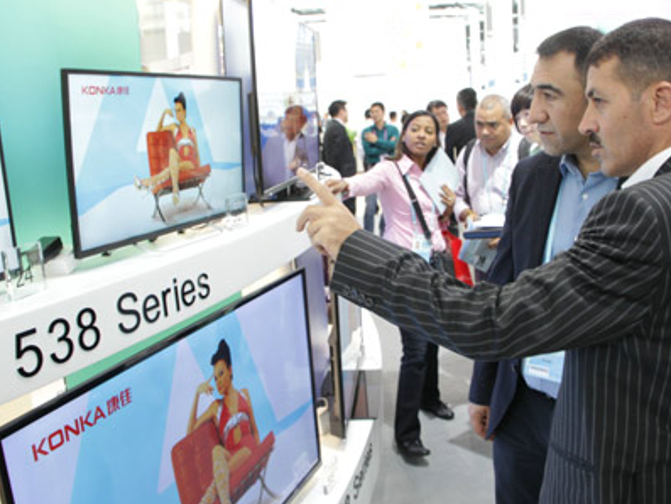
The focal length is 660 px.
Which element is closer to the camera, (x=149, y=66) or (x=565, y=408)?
(x=565, y=408)

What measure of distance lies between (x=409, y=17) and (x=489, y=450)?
24.3 ft

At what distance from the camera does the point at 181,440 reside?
1.50 metres

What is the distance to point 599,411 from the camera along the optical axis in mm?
1090

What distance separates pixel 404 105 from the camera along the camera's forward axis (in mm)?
12895

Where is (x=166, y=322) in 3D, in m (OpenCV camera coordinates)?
(-0.39, 0.16, 1.55)

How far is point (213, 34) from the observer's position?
2524mm

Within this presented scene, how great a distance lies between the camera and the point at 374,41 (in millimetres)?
9390

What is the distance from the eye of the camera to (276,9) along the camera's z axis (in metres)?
2.57

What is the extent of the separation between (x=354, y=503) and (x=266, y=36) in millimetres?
1706

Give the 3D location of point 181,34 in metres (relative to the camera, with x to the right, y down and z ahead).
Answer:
(-0.56, -0.79, 2.46)

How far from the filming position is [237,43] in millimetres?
2539

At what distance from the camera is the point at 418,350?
3397 mm

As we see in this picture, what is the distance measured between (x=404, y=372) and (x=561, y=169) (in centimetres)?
188

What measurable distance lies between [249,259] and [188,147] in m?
0.36

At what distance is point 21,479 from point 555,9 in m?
6.68

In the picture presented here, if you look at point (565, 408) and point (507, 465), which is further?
point (507, 465)

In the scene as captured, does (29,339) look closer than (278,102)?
Yes

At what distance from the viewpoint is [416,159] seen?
12.1 ft

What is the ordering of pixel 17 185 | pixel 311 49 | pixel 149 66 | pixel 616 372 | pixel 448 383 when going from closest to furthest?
pixel 616 372 < pixel 17 185 < pixel 149 66 < pixel 311 49 < pixel 448 383

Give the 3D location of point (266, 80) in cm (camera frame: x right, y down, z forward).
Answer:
(-24, -61, 238)

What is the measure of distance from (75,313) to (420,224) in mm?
2546

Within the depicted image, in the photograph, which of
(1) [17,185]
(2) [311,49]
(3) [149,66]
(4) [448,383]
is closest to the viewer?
(1) [17,185]
